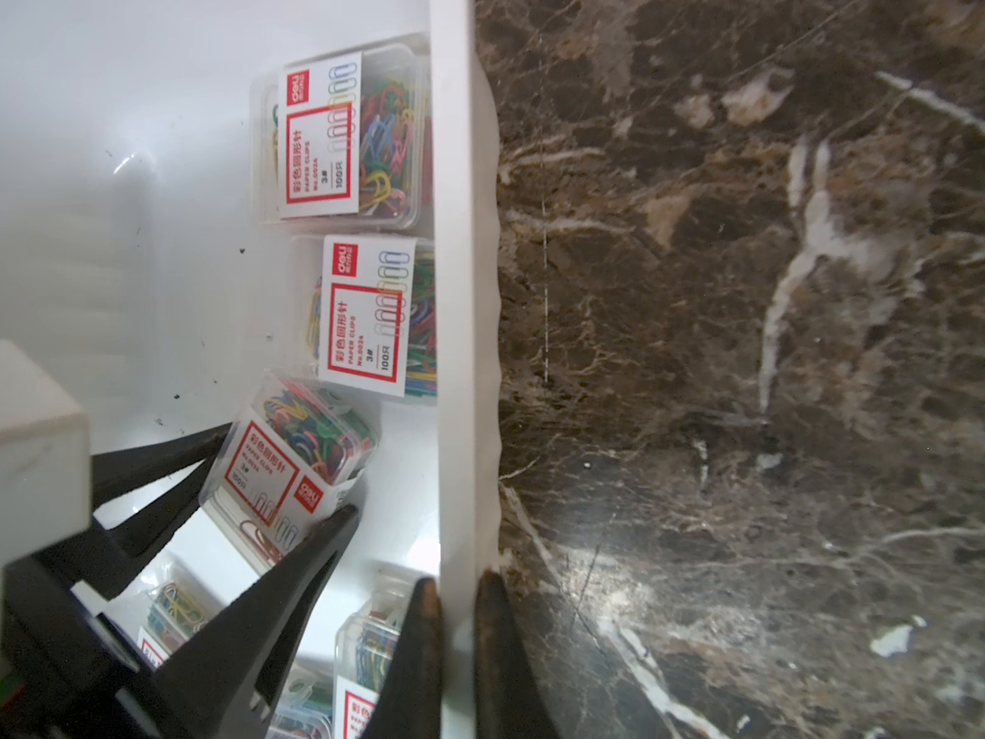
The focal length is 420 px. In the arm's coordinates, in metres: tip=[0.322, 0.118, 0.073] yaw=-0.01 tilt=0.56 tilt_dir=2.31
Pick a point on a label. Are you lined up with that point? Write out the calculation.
Label: at (319, 111)
Going straight down, the gripper lands at: (527, 503)
Error right in the picture ≈ -0.065 m
Error up in the picture ≈ 0.128 m
Picture right, in the arm's axes = (cos(yaw), sin(yaw)) = (cos(-0.01), sin(-0.01)) = (1.000, -0.010)
Picture up, in the arm's axes = (-sin(yaw), cos(yaw)) = (0.010, 1.000)
Move = error right · picture right + error up · picture up = -0.065 · (1.000, -0.010) + 0.128 · (0.010, 1.000) = (-0.064, 0.129) m
New position = tip + move = (0.322, 0.118) + (-0.064, 0.129) = (0.258, 0.247) m
Distance to move = √((-0.064)² + 0.129²) = 0.144 m
Lined up (within 0.02 m)? 0.144 ≥ 0.02, so no
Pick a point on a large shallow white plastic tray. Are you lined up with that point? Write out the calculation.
Large shallow white plastic tray: at (154, 265)
Going straight down, the gripper lands at: (527, 503)
Error right in the picture ≈ -0.195 m
Error up in the picture ≈ 0.091 m
Picture right, in the arm's axes = (cos(yaw), sin(yaw)) = (cos(-0.01), sin(-0.01)) = (1.000, -0.010)
Picture up, in the arm's axes = (-sin(yaw), cos(yaw)) = (0.010, 1.000)
Move = error right · picture right + error up · picture up = -0.195 · (1.000, -0.010) + 0.091 · (0.010, 1.000) = (-0.194, 0.093) m
New position = tip + move = (0.322, 0.118) + (-0.194, 0.093) = (0.128, 0.211) m
Distance to move = √((-0.194)² + 0.093²) = 0.215 m
Lined up (within 0.02 m)? 0.215 ≥ 0.02, so no
